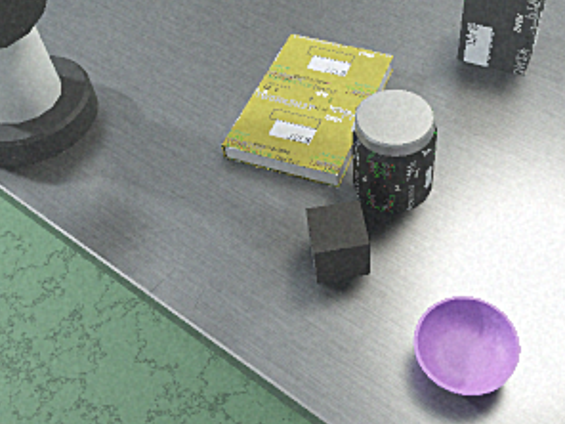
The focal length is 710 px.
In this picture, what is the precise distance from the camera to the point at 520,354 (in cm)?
53.6

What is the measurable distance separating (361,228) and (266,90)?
8.71 inches

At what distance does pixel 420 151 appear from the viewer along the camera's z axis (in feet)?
1.951

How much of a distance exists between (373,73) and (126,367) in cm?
100.3

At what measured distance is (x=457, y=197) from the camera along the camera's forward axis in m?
0.659

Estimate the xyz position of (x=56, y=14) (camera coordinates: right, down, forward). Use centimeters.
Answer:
(-27.5, -24.4, 88.6)

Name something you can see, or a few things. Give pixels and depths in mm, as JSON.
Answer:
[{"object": "block", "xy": [338, 241], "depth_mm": 587}, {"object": "bowl", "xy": [466, 344], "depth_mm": 567}, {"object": "book", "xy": [308, 109], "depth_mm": 719}, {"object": "jar", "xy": [394, 149], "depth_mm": 584}]

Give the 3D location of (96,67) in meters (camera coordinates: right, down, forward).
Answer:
(-0.209, -0.165, 0.819)

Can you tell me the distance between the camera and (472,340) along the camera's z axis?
56.8 centimetres

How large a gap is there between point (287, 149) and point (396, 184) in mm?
125

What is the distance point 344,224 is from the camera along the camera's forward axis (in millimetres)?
597

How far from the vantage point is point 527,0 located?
672 mm

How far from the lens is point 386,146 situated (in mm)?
582

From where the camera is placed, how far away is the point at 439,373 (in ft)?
1.815
